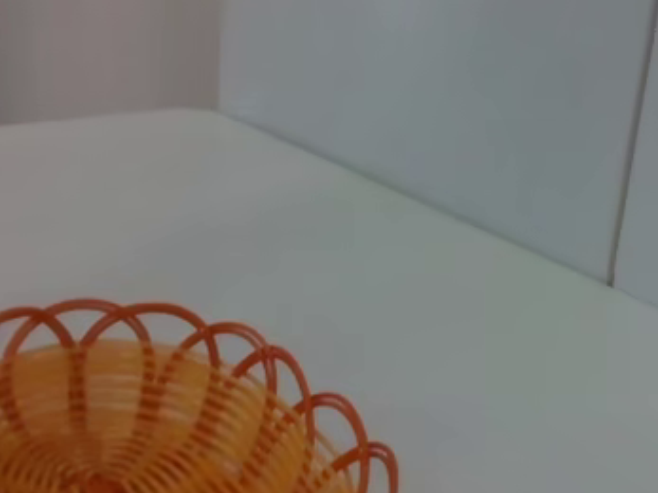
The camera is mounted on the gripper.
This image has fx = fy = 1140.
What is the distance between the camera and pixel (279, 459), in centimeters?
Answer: 35.0cm
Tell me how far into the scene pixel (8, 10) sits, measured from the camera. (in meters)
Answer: 1.631m
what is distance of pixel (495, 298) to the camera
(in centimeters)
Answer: 54.1cm
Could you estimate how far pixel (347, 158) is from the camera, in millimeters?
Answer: 737mm
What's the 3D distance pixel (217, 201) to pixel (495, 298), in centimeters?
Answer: 19.3cm
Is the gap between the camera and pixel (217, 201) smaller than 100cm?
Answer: yes
